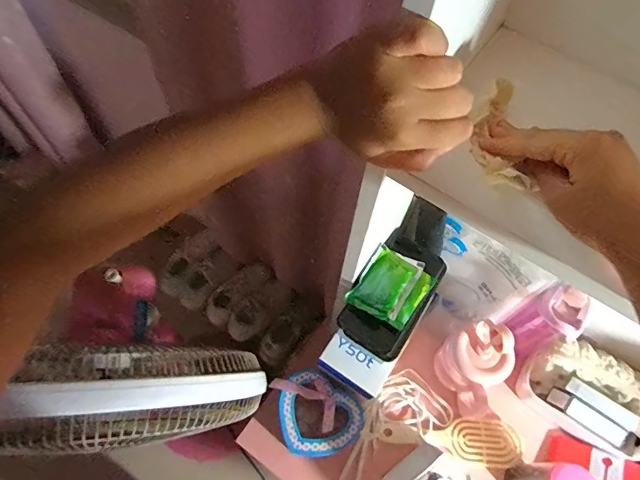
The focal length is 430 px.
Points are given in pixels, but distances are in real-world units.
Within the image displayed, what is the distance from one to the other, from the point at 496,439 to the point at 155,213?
0.66 m

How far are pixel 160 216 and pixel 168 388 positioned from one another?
0.23 m

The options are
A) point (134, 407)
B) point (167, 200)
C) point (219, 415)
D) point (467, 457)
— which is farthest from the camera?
point (467, 457)

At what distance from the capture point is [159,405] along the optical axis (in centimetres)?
42.3

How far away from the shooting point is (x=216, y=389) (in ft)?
1.54

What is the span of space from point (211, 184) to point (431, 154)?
14.7 cm

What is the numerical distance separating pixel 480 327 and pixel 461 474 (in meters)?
0.21

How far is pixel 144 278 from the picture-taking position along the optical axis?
1.972 ft

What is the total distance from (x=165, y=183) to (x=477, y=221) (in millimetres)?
234

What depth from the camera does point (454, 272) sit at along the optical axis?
69.1 centimetres

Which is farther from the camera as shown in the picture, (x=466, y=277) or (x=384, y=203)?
(x=384, y=203)

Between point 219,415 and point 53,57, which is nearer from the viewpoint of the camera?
point 219,415

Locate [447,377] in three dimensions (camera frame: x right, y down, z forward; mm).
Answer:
(214, 231, 714)

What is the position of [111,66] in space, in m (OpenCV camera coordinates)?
(-0.629, -0.525, 1.287)

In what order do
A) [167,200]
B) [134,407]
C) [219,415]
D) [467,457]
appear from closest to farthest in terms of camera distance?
1. [167,200]
2. [134,407]
3. [219,415]
4. [467,457]

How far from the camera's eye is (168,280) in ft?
4.46

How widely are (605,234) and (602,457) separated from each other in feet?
1.90

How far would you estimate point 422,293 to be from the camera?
1.785ft

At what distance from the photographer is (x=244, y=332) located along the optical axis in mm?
1357

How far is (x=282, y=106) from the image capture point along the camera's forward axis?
283 millimetres

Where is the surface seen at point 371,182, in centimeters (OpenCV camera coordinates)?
(4.3, -4.8, 35.6)

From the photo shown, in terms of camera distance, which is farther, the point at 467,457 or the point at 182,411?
the point at 467,457

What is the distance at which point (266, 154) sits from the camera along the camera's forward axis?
0.29 meters
